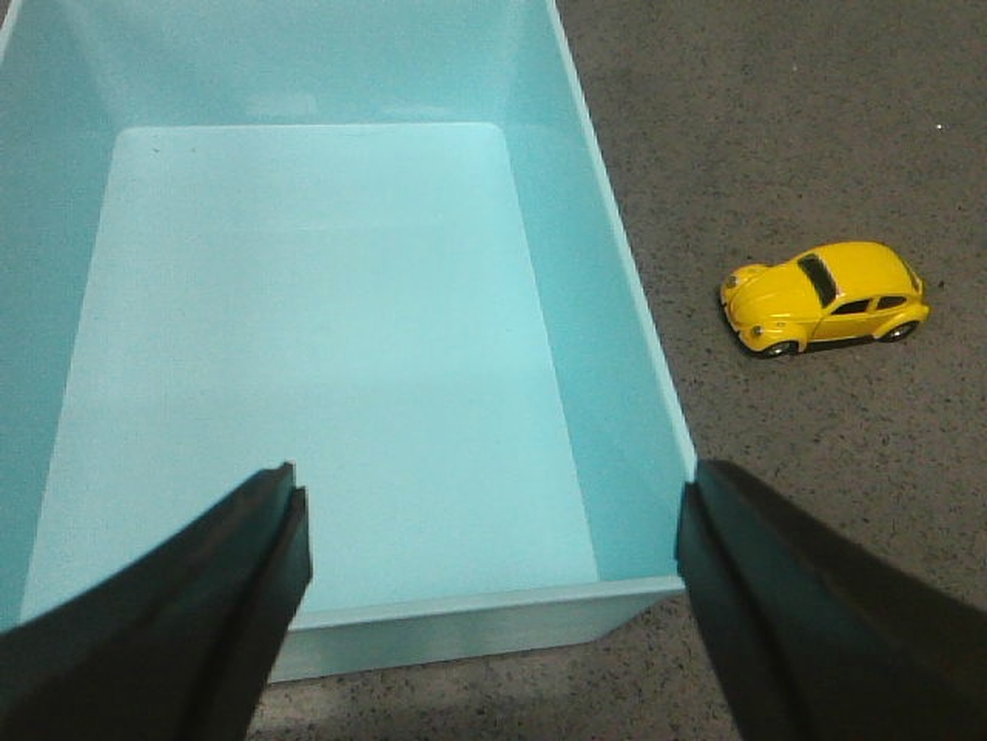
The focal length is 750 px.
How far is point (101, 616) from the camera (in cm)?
7.3
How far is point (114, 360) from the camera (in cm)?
33.8
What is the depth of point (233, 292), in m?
0.364
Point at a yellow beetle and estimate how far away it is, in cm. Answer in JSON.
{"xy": [848, 289], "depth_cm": 35.6}
